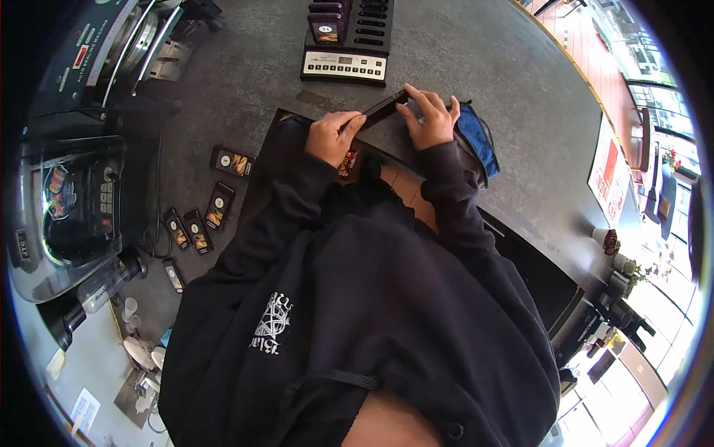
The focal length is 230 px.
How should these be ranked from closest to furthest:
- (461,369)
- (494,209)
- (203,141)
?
(461,369), (203,141), (494,209)

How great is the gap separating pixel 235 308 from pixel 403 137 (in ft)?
1.209

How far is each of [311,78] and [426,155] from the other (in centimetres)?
23.5

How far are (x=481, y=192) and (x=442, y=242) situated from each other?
0.173 metres

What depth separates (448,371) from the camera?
0.147 metres

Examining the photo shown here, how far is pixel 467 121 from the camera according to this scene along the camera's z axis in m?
0.355

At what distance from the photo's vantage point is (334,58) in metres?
0.300

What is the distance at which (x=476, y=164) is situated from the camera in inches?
14.50

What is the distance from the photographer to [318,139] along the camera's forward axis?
11.91 inches

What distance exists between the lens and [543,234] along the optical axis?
444 millimetres

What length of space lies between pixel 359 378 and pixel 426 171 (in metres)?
0.302

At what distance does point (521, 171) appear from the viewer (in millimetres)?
394

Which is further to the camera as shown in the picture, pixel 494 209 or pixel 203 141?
pixel 494 209

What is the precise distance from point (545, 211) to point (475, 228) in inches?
12.23

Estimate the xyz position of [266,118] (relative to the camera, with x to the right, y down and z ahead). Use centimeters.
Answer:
(-16.1, -20.3, 34.9)

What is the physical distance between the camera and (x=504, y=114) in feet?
1.152

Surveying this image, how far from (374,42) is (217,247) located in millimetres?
502

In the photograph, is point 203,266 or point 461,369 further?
point 203,266

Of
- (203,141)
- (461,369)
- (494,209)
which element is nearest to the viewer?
(461,369)

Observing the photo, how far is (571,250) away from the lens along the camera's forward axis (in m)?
0.469

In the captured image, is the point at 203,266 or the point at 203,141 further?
the point at 203,266

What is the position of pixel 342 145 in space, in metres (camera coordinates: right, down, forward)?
(-0.021, -0.126, 0.315)

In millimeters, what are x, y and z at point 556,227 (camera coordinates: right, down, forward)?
(540, -15, 440)
